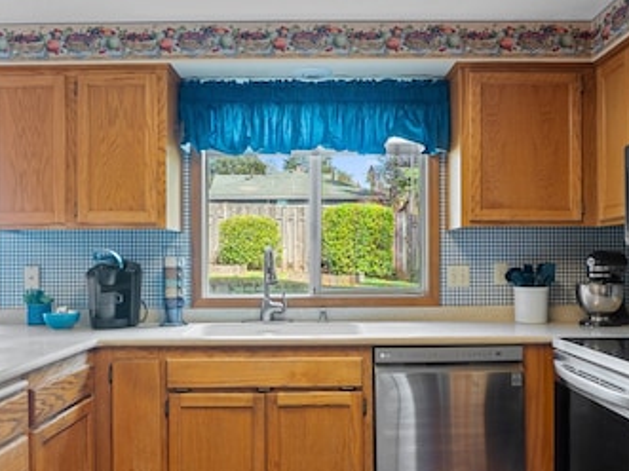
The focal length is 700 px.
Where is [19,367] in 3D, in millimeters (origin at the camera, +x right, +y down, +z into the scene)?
(-839, 377, 1979)

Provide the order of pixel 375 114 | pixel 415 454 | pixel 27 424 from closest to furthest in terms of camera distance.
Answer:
pixel 27 424 → pixel 415 454 → pixel 375 114

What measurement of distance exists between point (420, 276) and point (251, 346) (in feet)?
3.50

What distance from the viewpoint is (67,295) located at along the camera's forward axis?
332cm

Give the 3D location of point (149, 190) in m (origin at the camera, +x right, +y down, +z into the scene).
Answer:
(-0.70, -0.19, 3.00)

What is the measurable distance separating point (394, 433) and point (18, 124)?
203cm

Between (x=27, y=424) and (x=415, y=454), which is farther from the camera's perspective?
(x=415, y=454)

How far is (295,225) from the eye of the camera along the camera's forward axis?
3461 millimetres

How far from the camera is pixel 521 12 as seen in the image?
2.95 metres

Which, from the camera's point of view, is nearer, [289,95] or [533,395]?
[533,395]

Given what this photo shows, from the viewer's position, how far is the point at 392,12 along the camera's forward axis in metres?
2.94

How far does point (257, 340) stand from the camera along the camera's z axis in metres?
2.69

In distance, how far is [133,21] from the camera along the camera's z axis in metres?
3.03

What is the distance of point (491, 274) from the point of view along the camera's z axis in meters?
3.36

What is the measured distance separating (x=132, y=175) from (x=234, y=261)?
2.25 feet

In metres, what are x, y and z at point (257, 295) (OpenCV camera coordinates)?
(-0.28, 0.29, 3.40)

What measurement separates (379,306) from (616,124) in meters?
1.31

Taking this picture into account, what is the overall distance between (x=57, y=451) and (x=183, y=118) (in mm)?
1603

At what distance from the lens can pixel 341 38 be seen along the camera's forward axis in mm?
3053

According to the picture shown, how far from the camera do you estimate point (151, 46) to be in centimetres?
305

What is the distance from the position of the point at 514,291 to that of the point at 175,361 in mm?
1616

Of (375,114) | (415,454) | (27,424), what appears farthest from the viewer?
(375,114)
